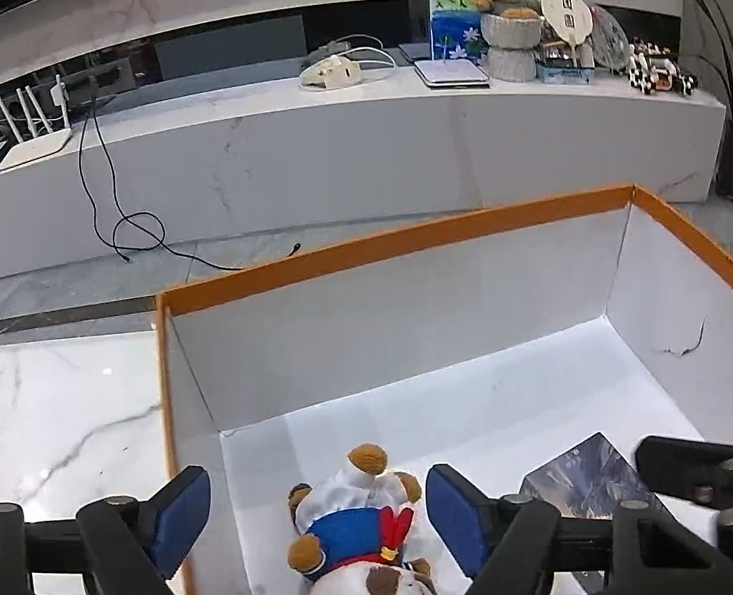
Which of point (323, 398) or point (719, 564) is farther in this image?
point (323, 398)

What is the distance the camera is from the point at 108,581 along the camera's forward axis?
0.213 feet

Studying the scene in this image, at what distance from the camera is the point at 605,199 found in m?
0.265

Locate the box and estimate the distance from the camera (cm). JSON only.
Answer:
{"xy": [392, 243], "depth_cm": 24.0}

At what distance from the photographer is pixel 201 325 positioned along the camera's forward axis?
0.754ft

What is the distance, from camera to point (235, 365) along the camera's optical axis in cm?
25.1

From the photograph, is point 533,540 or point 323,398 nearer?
point 533,540

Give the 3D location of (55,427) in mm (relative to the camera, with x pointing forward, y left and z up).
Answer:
(286, 193, -78)

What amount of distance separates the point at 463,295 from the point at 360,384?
7.3cm

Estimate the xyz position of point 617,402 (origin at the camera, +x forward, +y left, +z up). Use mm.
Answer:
(274, -143, -55)

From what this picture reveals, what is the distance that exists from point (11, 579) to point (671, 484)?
18.3 cm

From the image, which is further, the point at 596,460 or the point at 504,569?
the point at 596,460

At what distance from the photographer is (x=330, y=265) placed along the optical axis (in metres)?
0.235

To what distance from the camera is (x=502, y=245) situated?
10.33 inches

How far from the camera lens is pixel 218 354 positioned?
0.795ft

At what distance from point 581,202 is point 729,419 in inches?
5.41

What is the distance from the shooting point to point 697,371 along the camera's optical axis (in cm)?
24.6

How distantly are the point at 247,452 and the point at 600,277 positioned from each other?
22.6 centimetres
